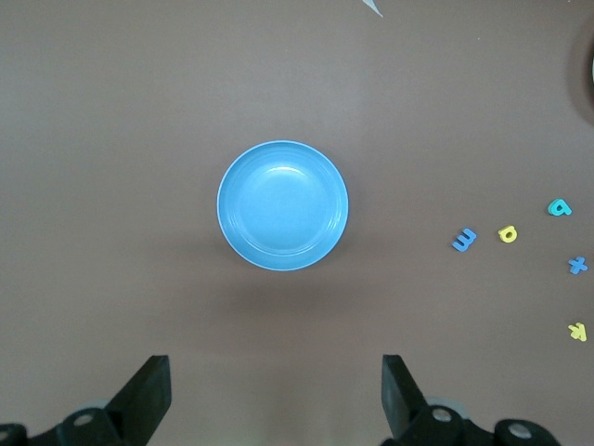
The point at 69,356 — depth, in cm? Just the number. 60.4
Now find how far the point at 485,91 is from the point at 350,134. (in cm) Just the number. 21.5
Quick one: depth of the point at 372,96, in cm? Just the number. 53.9
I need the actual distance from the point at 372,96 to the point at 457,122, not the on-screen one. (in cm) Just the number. 13.7
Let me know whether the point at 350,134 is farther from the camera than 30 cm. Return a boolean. True
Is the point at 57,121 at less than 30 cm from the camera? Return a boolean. False
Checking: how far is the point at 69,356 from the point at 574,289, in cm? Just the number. 86.4
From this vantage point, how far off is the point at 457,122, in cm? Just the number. 54.9
